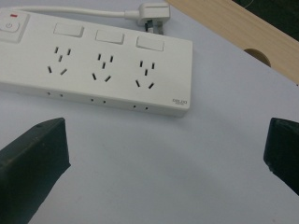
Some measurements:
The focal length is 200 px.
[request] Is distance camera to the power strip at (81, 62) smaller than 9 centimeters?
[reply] no
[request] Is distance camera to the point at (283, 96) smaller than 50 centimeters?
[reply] yes
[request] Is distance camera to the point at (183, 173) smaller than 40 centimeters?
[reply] yes
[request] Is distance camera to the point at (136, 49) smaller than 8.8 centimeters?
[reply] no
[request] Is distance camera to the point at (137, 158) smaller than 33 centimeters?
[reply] yes
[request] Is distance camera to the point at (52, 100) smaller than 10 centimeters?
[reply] no
